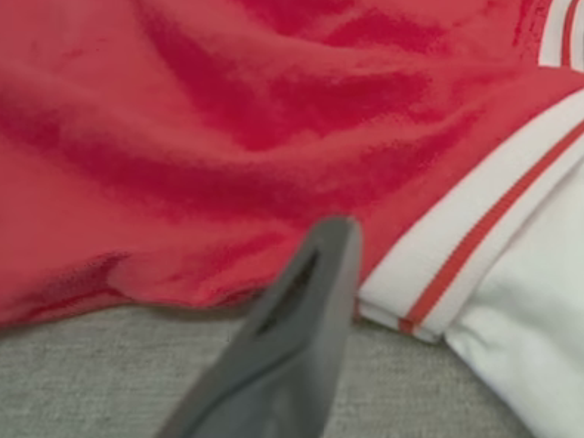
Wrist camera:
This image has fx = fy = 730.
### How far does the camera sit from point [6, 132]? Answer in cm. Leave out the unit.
22.9

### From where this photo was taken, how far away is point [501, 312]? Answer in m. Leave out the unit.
0.145

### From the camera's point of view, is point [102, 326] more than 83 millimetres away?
Yes.

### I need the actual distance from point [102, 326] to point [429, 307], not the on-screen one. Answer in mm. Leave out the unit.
77

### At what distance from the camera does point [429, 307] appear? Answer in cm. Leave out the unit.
14.8

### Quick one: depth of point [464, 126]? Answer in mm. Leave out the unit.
167

